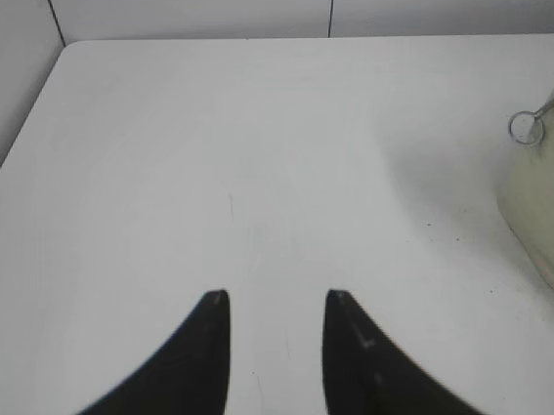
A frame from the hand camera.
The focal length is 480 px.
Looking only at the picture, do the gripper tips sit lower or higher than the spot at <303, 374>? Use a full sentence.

In the picture, the gripper tips appear higher than the spot at <303, 374>.

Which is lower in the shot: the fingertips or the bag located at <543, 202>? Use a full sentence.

The fingertips are lower in the shot.

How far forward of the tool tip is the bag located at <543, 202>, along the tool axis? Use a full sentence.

To be level with the bag located at <543, 202>, the gripper must still advance 26.5 centimeters.

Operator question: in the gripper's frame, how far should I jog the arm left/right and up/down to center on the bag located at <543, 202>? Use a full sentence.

Aligning the claw with the bag located at <543, 202> in the tool frame takes 22.2 centimeters to the right and 7.3 centimeters down.

